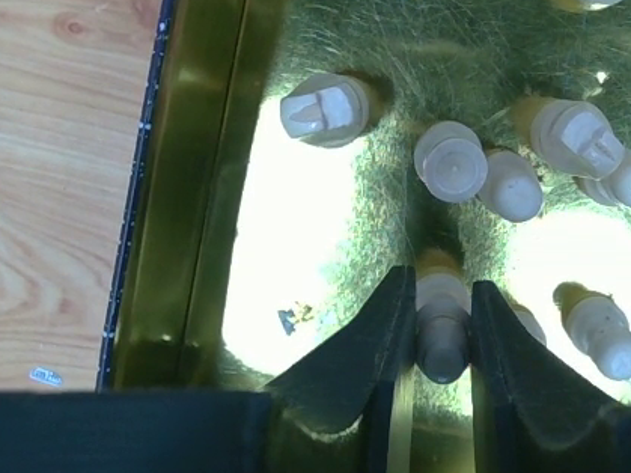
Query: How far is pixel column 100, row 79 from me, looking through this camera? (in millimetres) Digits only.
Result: 177
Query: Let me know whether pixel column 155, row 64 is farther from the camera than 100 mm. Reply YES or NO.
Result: YES
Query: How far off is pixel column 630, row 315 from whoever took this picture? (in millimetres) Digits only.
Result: 167
